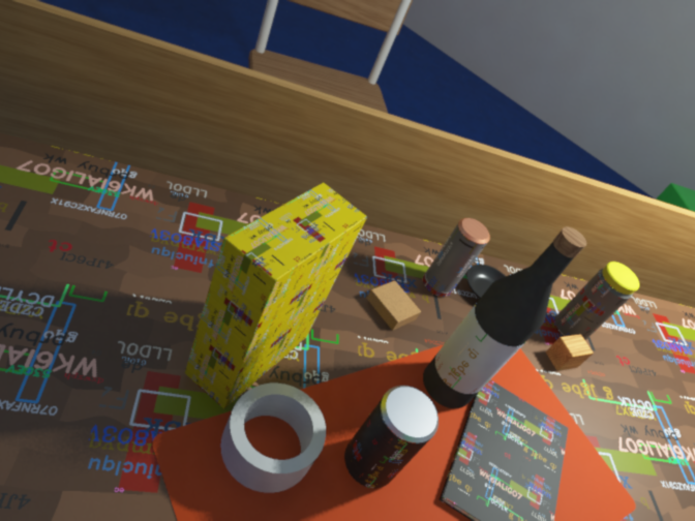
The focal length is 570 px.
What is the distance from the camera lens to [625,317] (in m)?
1.06

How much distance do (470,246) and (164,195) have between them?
0.46 m

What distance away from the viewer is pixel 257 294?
53.3cm

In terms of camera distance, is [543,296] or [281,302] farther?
[543,296]

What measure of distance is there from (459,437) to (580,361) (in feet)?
0.93

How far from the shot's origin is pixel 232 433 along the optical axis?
1.948ft

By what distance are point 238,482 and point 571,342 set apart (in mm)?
554

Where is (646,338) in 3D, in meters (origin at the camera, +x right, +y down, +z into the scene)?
(0.560, 0.146, 1.041)

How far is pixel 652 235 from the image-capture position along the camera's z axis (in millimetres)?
1148

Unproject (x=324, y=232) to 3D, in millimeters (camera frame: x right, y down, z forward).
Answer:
(-23, -28, 577)

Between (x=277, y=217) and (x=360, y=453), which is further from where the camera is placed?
(x=360, y=453)

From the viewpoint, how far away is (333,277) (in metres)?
0.67

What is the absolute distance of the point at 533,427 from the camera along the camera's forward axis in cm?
78.6

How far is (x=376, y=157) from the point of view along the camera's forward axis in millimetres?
993

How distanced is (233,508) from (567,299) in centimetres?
71.1

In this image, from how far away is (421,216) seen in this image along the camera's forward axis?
109.4 centimetres

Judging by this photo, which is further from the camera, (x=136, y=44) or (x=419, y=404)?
(x=136, y=44)
